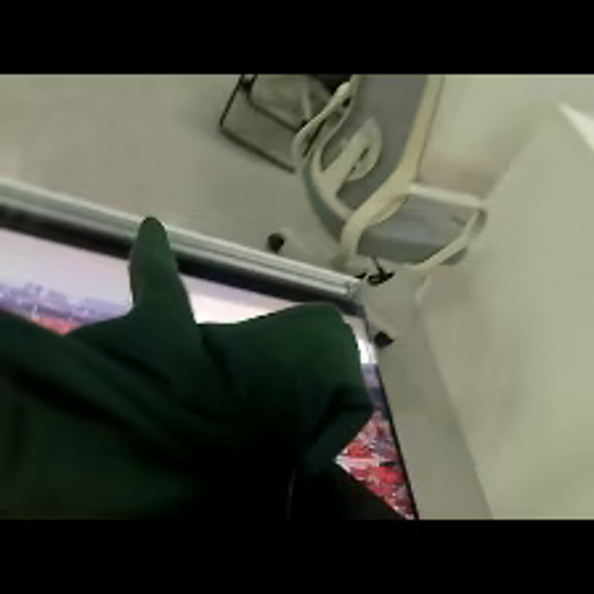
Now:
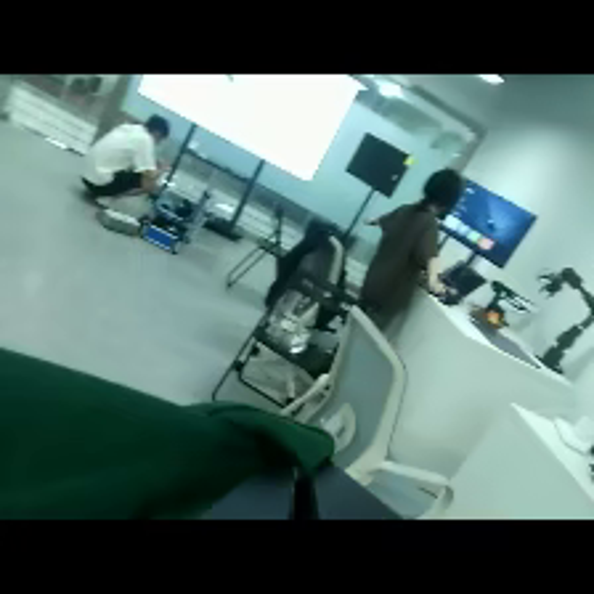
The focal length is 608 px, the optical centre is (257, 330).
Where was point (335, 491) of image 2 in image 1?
on the gripper
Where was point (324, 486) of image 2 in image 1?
on the gripper
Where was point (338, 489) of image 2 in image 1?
on the gripper
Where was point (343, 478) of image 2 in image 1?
on the gripper
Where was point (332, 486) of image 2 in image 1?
on the gripper
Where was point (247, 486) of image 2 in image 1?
on the gripper
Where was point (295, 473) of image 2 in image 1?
on the gripper
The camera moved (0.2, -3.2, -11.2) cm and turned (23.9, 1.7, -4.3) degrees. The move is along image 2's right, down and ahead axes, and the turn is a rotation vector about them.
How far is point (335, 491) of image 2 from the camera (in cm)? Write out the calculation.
In image 1: it moves with the camera, so can't triangulate
Depth ≈ 13.0 cm
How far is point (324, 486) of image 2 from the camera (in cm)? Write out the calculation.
In image 1: it moves with the camera, so can't triangulate
Depth ≈ 13.5 cm
